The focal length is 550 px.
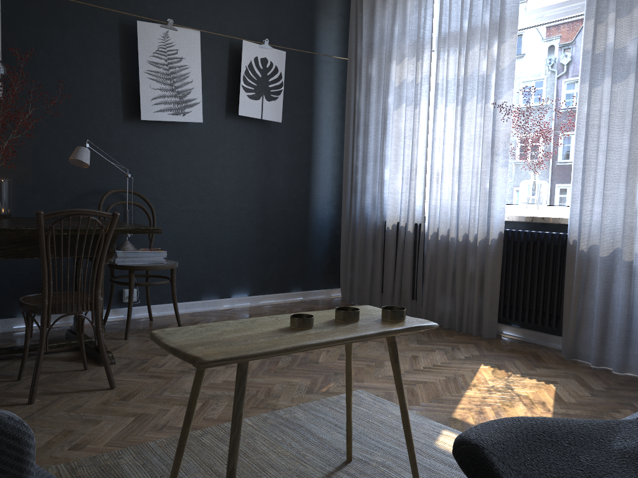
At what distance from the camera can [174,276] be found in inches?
141

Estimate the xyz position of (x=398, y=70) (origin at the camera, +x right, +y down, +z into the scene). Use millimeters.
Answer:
(620, -1384, 4311)

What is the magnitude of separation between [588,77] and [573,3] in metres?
0.76

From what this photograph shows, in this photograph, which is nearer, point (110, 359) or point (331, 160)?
point (110, 359)

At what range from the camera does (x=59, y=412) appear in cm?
222

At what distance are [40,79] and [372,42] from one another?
2.54 m

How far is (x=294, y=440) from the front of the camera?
2029 mm

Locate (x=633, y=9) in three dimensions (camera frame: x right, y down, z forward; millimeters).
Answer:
(1697, -1288, 2976)

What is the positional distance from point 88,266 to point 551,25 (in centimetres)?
355

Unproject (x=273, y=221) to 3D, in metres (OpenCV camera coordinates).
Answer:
(-0.39, -0.22, 4.67)

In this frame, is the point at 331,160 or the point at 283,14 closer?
the point at 283,14

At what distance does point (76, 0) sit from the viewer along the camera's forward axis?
3571 mm

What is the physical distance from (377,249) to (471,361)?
5.12ft

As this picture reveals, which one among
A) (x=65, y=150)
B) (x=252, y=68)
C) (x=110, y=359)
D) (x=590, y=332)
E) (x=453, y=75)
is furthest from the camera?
(x=252, y=68)

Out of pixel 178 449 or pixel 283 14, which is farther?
pixel 283 14

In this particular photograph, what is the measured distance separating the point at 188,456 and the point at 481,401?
1.35 metres

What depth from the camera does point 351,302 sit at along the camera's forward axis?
4886 mm

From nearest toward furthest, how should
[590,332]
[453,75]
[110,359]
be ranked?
[110,359]
[590,332]
[453,75]

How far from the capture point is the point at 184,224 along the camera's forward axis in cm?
417

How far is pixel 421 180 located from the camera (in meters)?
4.21

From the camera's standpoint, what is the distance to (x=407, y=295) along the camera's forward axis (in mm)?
4284

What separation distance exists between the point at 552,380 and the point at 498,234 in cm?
112

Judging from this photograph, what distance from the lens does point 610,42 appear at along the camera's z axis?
308 centimetres
